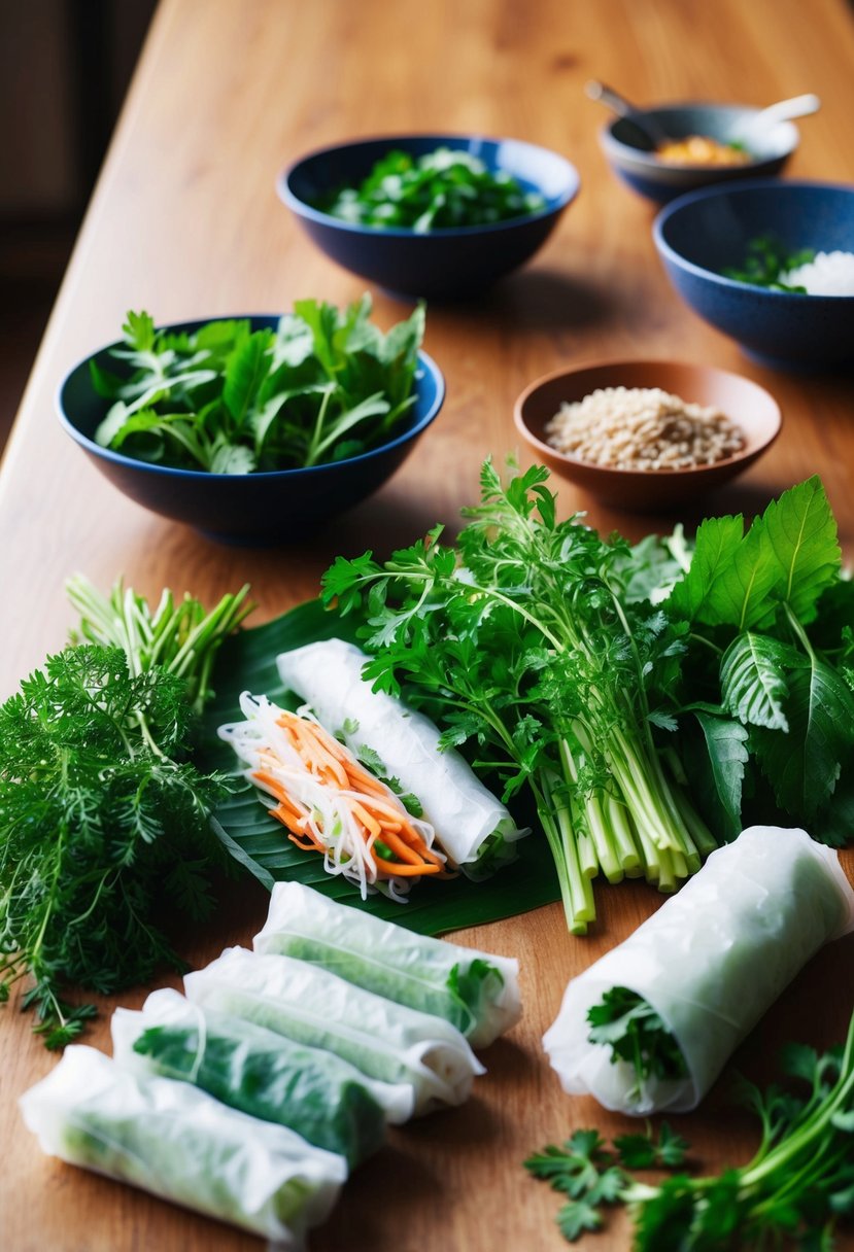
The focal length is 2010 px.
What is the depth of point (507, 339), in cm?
111.2
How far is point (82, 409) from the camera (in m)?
0.923
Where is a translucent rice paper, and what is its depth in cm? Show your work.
Pixel: (183, 1147)
Edge pixels: (30, 1089), (331, 1205)
Apparent span = √((331 - 30)² + (1205 - 1089)²) = 323 px
True span ≈ 10.4 cm
Depth = focal length × true span / apparent span = 2010 × 10.4 / 323 = 64.7 cm
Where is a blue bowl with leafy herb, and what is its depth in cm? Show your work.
Pixel: (263, 487)
Edge pixels: (75, 439), (432, 419)
Apparent span = √((432 - 75)² + (439 - 419)²) = 358 px
True span ≈ 16.0 cm
Depth = focal length × true span / apparent span = 2010 × 16.0 / 358 = 89.8 cm
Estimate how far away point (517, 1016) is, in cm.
69.9
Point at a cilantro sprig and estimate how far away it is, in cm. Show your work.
Pixel: (538, 676)
Edge pixels: (440, 529), (673, 887)
Apparent span = √((673 - 440)² + (887 - 529)²) = 427 px
True span ≈ 16.6 cm
Depth = focal length × true span / apparent span = 2010 × 16.6 / 427 = 78.1 cm
